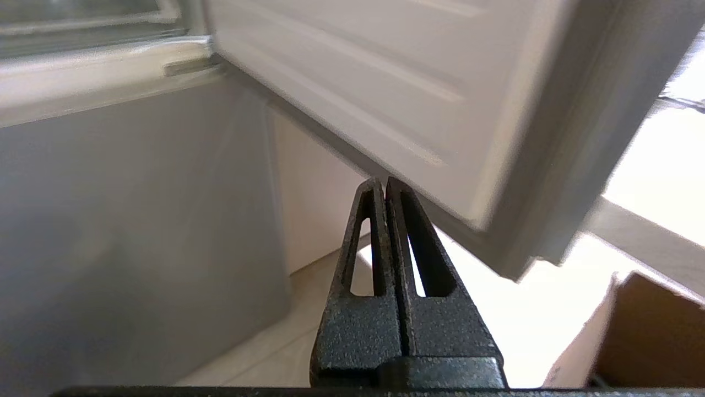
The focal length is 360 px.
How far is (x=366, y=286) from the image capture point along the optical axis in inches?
46.67

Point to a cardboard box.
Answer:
(649,330)

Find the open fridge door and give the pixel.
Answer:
(386, 82)
